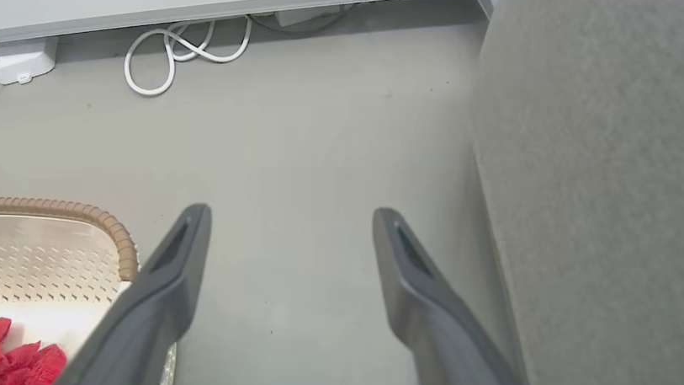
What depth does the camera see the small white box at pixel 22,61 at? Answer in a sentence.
The distance between the lens and the small white box at pixel 22,61 is 58.7 cm.

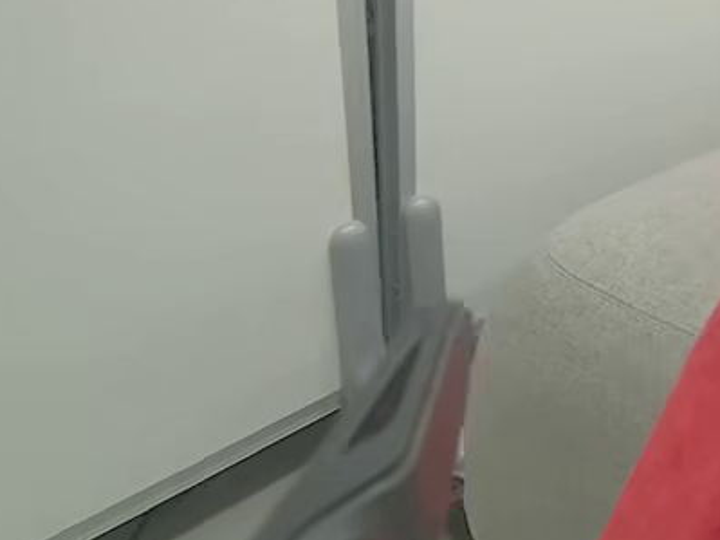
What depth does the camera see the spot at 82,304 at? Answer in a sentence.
The distance between the lens and the spot at 82,304 is 68.8 cm.

